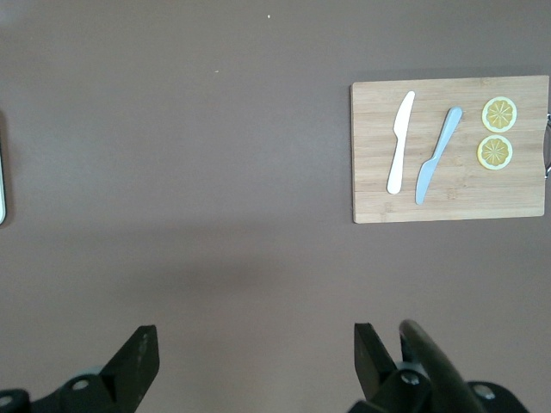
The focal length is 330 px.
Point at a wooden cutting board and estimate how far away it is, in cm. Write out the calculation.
Location: (448, 148)
Edge pixels: (448, 78), (453, 219)
Apparent size = √((453 − 448)² + (219 − 78)²) = 141 px
True size ≈ 23.9 cm
Distance from the camera = focal length × true size ÷ apparent size = 330 × 23.9 ÷ 141 = 55.9 cm
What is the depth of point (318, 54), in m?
0.562
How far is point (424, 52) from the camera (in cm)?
56.1
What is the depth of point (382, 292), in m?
0.595
